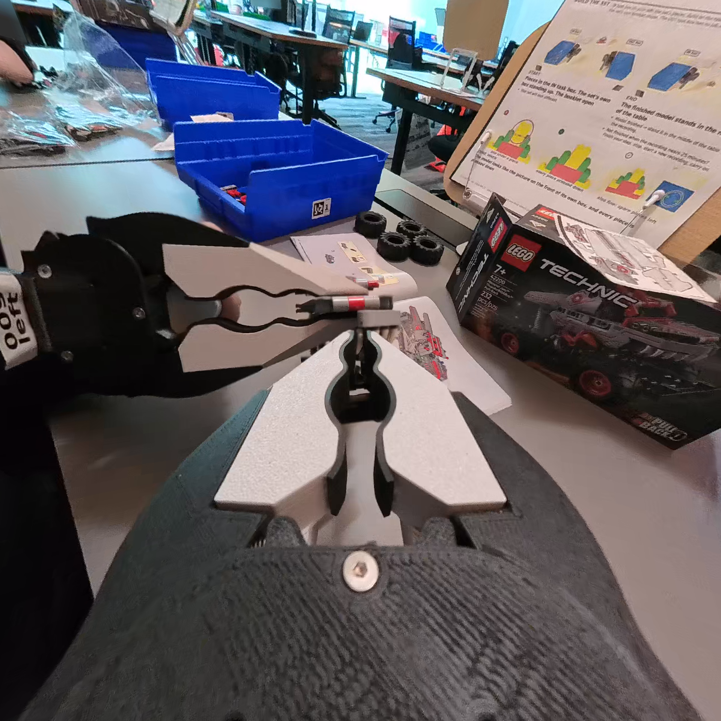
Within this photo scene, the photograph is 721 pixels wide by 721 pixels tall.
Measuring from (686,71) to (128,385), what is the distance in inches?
23.21

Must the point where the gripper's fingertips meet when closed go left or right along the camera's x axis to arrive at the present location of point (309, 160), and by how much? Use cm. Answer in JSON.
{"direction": "left", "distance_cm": 11.1}

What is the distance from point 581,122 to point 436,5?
676.8cm

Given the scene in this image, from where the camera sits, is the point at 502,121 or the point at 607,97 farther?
the point at 502,121

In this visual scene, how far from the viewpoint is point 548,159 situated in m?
0.399

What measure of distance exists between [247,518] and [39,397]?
295 mm

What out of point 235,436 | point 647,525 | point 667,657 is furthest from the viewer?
point 647,525

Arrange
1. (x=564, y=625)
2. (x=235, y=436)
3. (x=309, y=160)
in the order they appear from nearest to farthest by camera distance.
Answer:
(x=564, y=625) → (x=235, y=436) → (x=309, y=160)

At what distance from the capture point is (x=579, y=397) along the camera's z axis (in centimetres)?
35.6

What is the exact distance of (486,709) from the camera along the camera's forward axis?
37 mm

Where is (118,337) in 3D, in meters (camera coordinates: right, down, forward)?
(-0.121, -0.012, 0.151)

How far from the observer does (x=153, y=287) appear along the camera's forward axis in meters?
0.150

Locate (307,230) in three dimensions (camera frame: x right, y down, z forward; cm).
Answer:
(-9.1, -22.5, 52.4)

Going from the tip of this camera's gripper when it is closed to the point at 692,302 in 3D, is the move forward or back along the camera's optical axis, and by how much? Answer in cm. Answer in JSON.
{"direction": "forward", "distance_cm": 10.1}

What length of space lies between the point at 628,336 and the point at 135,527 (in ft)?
1.277

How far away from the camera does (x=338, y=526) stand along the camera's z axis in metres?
0.228

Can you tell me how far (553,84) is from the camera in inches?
15.46

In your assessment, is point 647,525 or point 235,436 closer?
point 235,436

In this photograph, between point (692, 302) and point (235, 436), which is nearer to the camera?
point (235, 436)

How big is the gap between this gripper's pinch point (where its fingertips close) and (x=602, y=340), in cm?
29.5

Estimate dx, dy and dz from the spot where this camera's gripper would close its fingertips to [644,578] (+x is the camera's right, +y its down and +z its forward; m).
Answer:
(0.221, 0.184, 0.083)

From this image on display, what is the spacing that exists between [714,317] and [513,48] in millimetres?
2705

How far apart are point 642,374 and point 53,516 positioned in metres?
0.514

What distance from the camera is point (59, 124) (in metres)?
0.623

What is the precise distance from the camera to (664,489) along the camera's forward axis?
29.0cm

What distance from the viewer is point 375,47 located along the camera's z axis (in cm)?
417.0

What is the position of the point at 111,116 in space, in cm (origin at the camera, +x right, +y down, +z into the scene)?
(-57.2, -56.1, 69.5)
